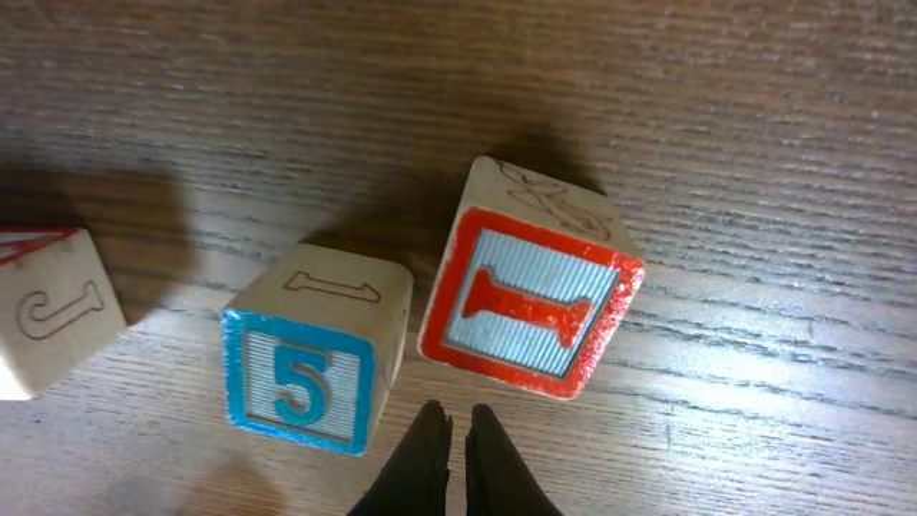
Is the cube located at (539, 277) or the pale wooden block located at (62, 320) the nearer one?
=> The cube
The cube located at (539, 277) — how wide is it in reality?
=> 2.9 centimetres
